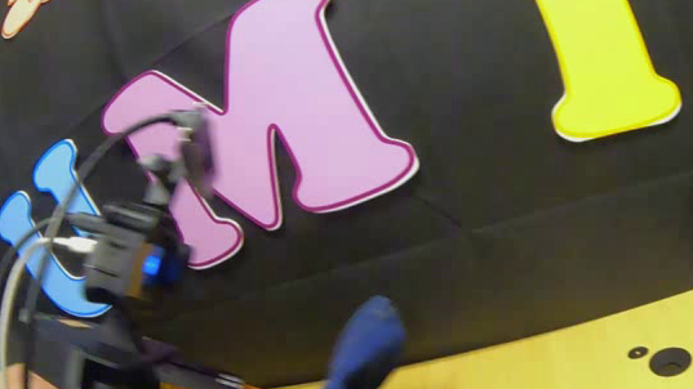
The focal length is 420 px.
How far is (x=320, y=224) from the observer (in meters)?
0.51

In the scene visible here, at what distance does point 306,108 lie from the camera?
0.46 meters

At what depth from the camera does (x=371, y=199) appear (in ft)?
1.58

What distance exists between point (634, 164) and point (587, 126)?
0.08 meters

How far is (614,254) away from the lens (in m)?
0.44

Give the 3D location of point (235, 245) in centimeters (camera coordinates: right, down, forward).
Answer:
(-15.4, 7.3, 55.0)

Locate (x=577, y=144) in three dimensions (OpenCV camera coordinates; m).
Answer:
(0.247, -0.073, 0.402)

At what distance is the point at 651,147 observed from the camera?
37.7cm

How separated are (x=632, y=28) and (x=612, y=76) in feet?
0.24

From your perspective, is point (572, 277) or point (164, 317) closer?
point (572, 277)

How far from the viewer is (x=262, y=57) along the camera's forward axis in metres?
0.46

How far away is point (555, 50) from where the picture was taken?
375 mm

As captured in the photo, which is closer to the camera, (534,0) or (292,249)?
(534,0)

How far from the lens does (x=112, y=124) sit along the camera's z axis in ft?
1.73

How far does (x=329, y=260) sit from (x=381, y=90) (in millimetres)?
249

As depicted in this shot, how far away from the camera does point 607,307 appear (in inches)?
18.42

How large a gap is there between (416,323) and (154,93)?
1.692 ft

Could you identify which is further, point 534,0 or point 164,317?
point 164,317

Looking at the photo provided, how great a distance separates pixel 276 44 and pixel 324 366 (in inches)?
21.25

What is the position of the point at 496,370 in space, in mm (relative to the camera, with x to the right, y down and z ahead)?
(203, 274, 492)

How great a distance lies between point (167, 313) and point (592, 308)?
0.68 m
